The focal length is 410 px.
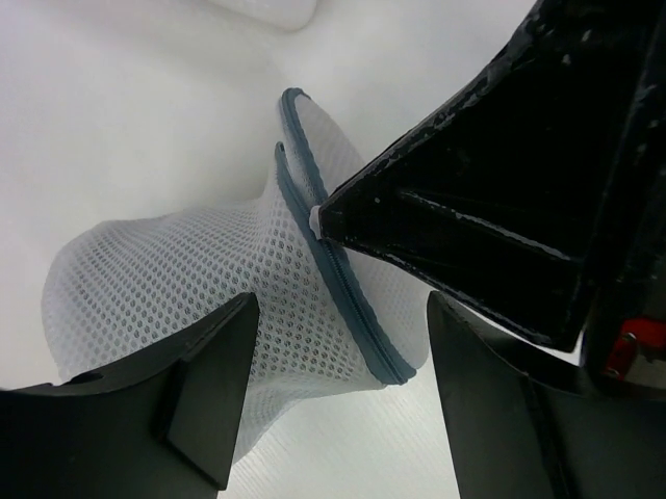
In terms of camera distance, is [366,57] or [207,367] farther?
[366,57]

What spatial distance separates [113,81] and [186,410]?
336mm

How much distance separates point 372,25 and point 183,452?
13.18 inches

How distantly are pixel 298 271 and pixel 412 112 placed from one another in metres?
0.22

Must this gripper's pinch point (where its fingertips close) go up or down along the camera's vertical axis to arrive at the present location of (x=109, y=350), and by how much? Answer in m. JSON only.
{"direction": "down", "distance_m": 0.023}

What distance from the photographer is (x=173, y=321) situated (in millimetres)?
165

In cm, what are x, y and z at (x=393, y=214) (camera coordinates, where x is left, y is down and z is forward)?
(-1.6, -1.0, 11.4)

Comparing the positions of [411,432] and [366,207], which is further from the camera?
[411,432]

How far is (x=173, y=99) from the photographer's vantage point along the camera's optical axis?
32.7 centimetres

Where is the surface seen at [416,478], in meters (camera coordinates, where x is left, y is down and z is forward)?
(-0.060, 0.175, 0.308)

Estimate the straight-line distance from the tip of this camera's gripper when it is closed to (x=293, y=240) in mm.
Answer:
29

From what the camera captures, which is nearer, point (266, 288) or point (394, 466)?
point (266, 288)

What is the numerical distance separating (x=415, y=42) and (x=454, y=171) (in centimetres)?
27.4

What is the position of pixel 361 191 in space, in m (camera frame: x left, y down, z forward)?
(-0.007, -0.017, 0.116)

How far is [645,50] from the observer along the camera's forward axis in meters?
0.06

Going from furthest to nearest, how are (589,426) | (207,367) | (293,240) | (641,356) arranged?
(293,240) → (207,367) → (641,356) → (589,426)

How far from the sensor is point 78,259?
19.3 cm

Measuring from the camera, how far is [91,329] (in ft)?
0.57

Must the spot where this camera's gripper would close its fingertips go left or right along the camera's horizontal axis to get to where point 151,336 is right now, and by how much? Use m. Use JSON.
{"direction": "left", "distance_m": 0.078}

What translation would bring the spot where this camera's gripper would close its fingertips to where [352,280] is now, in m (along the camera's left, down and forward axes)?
(-0.004, -0.008, 0.005)

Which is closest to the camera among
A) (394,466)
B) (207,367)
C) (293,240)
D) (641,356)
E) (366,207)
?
(641,356)

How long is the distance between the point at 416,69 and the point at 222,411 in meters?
0.30

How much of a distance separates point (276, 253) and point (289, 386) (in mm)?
62

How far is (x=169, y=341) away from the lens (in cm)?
9.8

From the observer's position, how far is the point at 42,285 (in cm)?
32.2

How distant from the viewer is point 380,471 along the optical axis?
1.015 feet

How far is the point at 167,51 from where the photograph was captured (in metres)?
0.33
